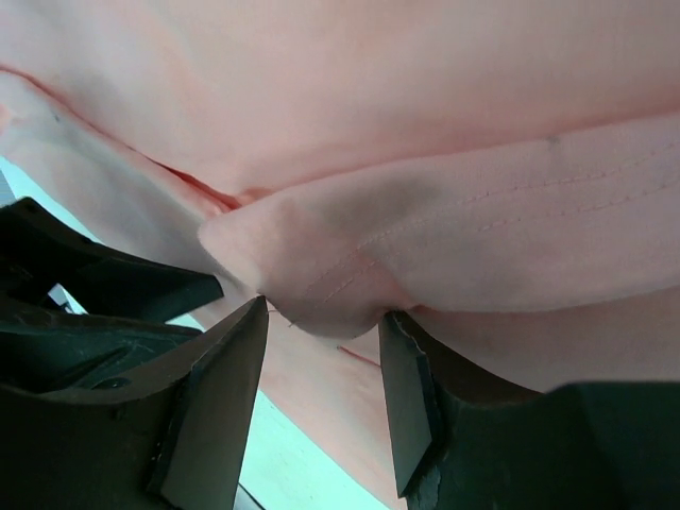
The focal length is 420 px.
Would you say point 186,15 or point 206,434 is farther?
point 186,15

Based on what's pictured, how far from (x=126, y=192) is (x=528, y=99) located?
252mm

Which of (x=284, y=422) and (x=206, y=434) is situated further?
(x=284, y=422)

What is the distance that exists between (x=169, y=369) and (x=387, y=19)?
0.10 metres

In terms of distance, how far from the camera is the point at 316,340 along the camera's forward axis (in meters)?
0.18

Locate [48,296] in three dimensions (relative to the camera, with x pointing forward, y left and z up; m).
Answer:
(0.237, 0.168, -0.020)

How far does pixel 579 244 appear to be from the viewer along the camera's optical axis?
0.10 m

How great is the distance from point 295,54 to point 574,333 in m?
0.11

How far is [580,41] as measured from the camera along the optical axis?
0.267 ft

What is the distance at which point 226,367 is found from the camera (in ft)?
0.32

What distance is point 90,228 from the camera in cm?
34.2

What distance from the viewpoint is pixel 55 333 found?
0.18 m

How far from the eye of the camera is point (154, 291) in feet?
0.81

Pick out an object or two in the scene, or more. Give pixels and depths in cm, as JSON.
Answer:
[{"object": "salmon shirt", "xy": [319, 266], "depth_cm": 13.9}]

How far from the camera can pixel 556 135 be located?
0.09 m

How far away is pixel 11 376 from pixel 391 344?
0.18m

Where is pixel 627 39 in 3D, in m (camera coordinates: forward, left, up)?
(0.076, -0.053, 0.041)
